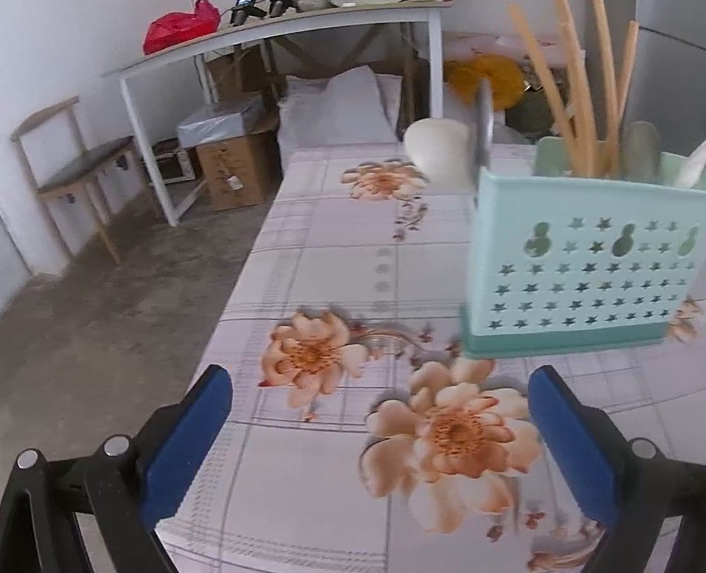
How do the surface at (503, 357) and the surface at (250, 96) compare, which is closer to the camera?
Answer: The surface at (503, 357) sits closer.
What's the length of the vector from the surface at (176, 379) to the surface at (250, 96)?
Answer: They're about 118.8 cm apart.
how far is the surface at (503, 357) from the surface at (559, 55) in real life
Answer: They're about 197.3 cm apart.
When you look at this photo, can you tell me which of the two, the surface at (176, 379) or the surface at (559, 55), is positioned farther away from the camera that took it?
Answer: I think the surface at (559, 55).
